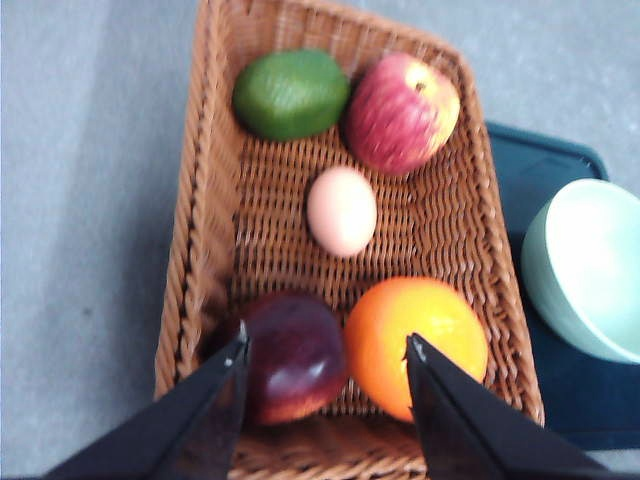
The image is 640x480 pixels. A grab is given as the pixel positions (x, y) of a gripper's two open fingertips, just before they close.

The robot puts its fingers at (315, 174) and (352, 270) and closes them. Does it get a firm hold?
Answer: Yes

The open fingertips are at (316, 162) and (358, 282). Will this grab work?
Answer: Yes

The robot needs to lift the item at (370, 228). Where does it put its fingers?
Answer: [[312, 166], [358, 278]]

